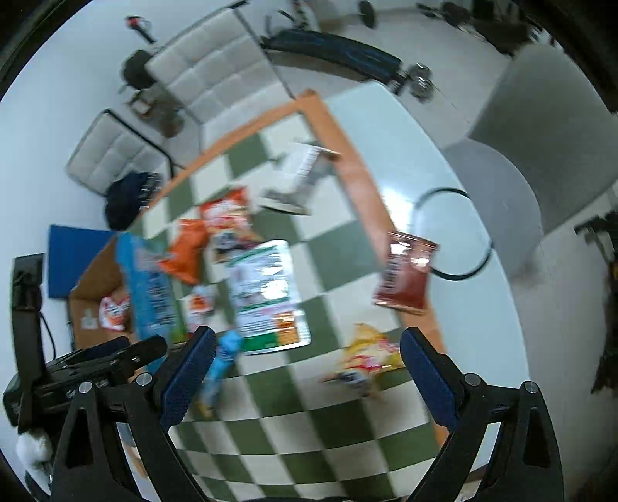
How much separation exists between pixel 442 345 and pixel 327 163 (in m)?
0.30

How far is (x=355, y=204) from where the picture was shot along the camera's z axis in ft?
1.05

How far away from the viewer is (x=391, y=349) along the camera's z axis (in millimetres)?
266

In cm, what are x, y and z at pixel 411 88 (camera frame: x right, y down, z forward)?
(61.8, -102.8, 103.9)

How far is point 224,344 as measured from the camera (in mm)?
336

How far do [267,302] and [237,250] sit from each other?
0.09 meters

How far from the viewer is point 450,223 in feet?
0.92

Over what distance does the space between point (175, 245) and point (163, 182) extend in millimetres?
788

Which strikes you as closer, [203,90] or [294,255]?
[294,255]

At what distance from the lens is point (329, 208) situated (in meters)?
0.33

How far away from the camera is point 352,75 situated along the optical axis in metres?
1.23

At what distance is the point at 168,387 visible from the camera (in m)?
0.06

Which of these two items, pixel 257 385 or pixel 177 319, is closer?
pixel 257 385

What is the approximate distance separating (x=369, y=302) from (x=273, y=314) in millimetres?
131

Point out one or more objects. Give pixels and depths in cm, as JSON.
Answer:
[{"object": "yellow snack bag", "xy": [367, 353], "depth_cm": 26.4}, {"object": "dark red packet", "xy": [406, 278], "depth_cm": 28.0}, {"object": "checkered cloth", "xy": [309, 436], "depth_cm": 29.3}]

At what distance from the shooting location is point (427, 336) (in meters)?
0.27

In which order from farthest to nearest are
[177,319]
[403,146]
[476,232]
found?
[177,319] → [403,146] → [476,232]

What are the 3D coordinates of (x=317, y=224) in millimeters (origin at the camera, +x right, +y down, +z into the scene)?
(14, -53, 332)
